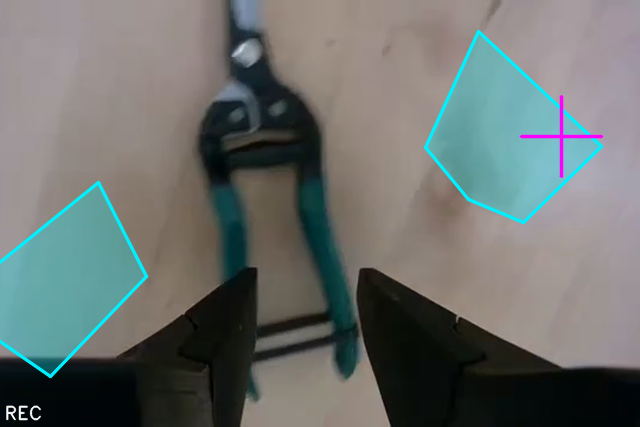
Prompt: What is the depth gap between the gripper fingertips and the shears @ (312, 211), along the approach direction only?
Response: Roughly 5.3 cm ahead of the tips.

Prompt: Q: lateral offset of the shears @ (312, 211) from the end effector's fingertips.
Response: Close to 0.7 cm right.

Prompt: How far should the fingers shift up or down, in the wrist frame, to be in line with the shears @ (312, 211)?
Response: You need 0.3 cm up.

